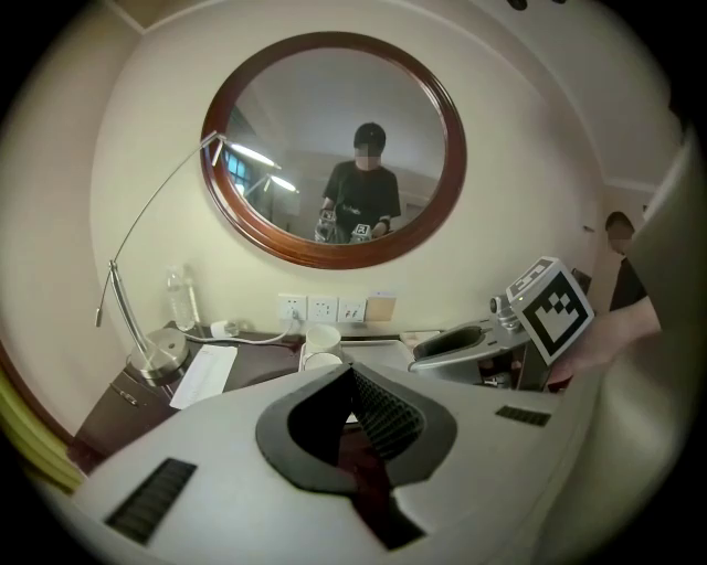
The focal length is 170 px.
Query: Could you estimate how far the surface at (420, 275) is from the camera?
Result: That's 21.5 in.
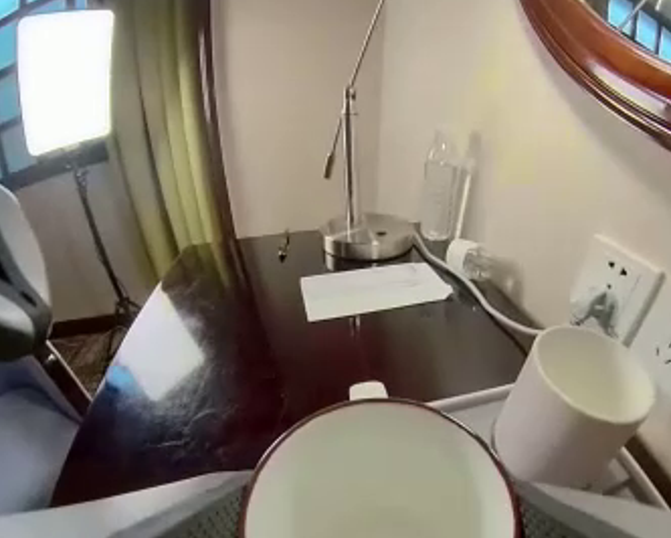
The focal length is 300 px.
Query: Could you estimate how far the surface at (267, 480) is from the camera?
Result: That's 2.9 in.
